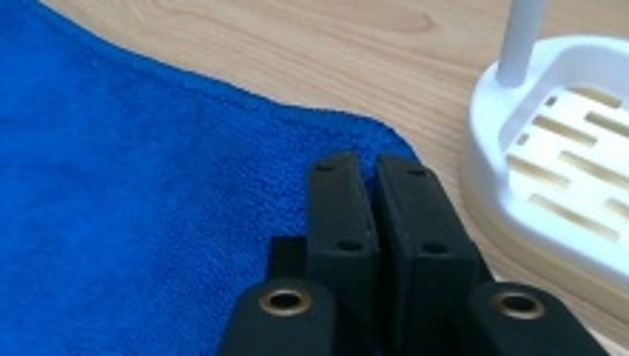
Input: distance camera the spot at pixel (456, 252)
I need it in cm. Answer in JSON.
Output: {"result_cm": 7.8}
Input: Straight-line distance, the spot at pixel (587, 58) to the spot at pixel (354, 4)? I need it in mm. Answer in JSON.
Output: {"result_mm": 90}
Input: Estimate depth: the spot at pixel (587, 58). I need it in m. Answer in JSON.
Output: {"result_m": 0.171}
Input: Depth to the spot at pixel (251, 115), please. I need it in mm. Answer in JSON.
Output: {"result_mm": 178}
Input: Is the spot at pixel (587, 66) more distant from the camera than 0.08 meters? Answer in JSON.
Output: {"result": true}
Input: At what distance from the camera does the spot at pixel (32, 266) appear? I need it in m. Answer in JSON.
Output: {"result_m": 0.164}
